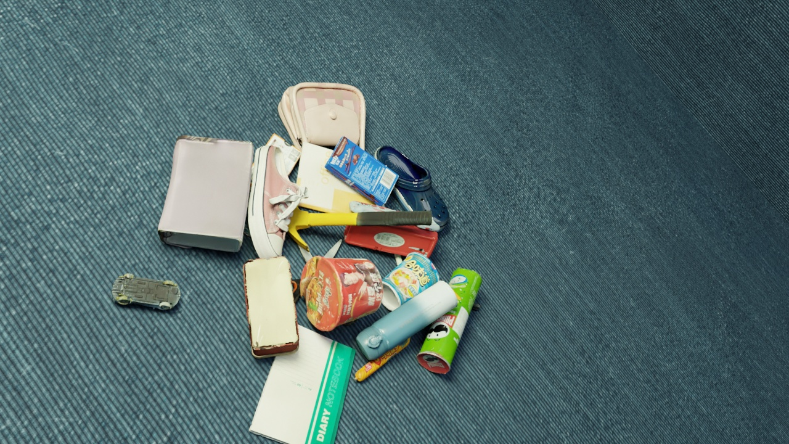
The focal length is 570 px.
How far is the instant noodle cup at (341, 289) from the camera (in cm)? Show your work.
Opposite edges: (300, 292), (382, 292)
Physical size across the view ≈ 15.4 cm
Size in the image = 382 - 300 = 82 px
Distance = focal length * physical size / size in the image = 570 * 15.4 / 82 = 107.0 cm
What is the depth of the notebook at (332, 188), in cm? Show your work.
Opposite edges: (299, 202), (370, 202)
Physical size across the view ≈ 15.7 cm
Size in the image = 370 - 299 = 71 px
Distance = focal length * physical size / size in the image = 570 * 15.7 / 71 = 126.0 cm
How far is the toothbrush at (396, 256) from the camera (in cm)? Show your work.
Opposite edges: (391, 210), (400, 263)
Physical size across the view ≈ 12.3 cm
Size in the image = sqrt((400 - 391)^2 + (263 - 210)^2) = 54 px
Distance = focal length * physical size / size in the image = 570 * 12.3 / 54 = 129.8 cm
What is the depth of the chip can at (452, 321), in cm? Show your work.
Opposite edges: (469, 269), (430, 371)
Physical size across the view ≈ 23.3 cm
Size in the image = sqrt((469 - 430)^2 + (371 - 269)^2) = 109 px
Distance = focal length * physical size / size in the image = 570 * 23.3 / 109 = 121.8 cm
